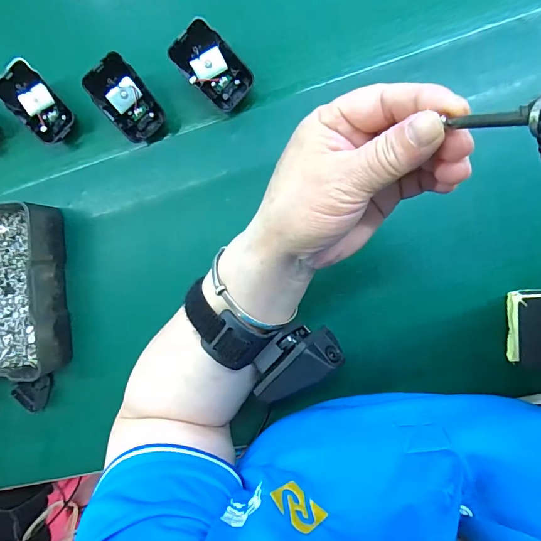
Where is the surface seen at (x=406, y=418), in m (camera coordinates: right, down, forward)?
(0.088, 0.095, 0.244)

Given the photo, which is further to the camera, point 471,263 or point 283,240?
point 471,263

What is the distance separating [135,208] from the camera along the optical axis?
36.2 cm

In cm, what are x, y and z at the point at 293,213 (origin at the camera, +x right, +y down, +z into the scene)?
(1.1, -2.8, 18.7)

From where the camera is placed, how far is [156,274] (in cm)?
36.6

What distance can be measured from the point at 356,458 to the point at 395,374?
0.122m

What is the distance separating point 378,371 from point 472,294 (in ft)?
0.340

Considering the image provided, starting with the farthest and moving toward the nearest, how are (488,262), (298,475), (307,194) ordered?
(488,262) > (298,475) > (307,194)

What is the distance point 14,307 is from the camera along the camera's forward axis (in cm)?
37.7

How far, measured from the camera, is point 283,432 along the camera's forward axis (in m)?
0.254

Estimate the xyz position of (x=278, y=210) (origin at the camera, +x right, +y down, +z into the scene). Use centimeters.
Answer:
(0.4, -3.1, 19.2)

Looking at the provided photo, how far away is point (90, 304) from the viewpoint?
376mm

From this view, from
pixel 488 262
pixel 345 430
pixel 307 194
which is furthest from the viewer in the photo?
pixel 488 262

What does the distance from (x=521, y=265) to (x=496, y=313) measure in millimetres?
43

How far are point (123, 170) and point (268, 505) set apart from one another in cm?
30.9

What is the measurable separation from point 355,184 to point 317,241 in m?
0.034

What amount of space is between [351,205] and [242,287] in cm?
8.1

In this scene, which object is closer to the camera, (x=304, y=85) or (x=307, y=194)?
(x=307, y=194)

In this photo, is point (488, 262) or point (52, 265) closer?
point (488, 262)

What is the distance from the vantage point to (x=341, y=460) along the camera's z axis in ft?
0.745

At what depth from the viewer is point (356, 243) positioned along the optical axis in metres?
0.217

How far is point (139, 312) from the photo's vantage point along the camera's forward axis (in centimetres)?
37.6

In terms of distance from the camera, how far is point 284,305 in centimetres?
24.3
